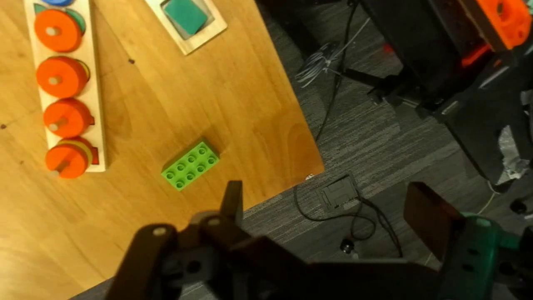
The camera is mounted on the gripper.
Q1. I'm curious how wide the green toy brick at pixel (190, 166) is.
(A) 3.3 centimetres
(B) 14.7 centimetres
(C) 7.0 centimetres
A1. A

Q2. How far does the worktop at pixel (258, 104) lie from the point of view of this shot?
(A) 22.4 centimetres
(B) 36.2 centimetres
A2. B

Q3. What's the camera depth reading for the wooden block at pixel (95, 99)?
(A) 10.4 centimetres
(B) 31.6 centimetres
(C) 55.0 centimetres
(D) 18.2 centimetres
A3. B

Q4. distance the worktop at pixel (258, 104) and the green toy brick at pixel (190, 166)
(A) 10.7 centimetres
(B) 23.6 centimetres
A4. A

